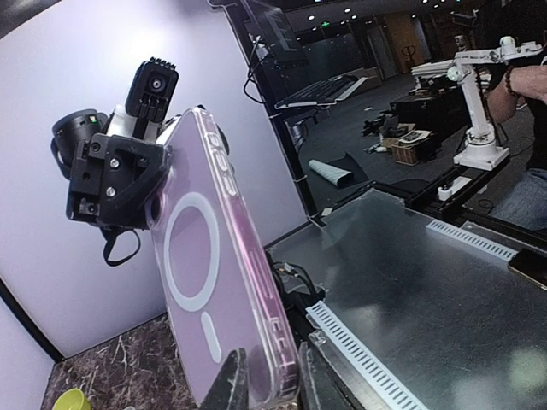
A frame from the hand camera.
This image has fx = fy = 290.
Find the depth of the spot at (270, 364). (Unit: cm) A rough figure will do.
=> About 9 cm.
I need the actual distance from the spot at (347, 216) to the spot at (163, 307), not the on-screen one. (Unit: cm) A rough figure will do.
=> About 64 cm.
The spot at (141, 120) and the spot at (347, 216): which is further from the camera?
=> The spot at (347, 216).
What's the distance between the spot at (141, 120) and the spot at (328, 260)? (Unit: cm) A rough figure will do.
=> About 60 cm.
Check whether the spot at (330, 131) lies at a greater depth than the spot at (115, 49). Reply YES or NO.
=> YES.
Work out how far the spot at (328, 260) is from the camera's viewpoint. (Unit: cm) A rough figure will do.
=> About 72 cm.
